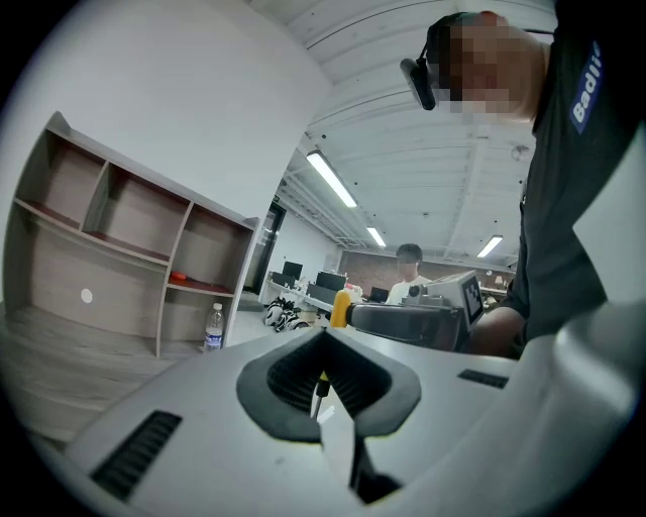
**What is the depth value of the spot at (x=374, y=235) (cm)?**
Depth: 359.0 cm.

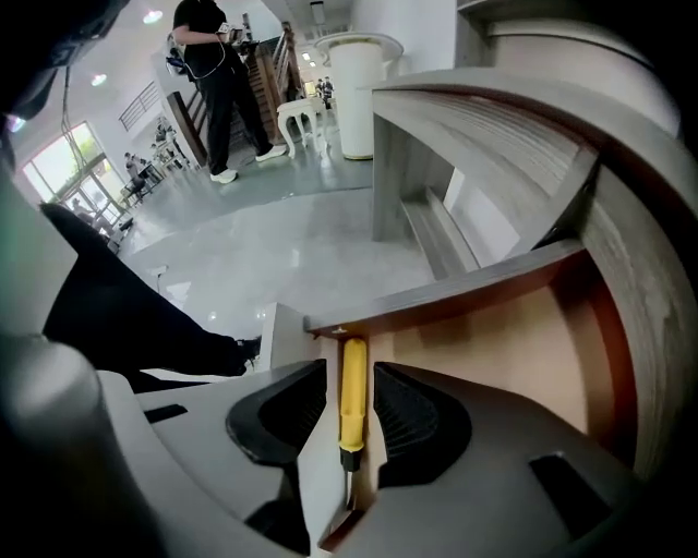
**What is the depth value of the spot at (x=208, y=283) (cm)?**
Depth: 87.9 cm.

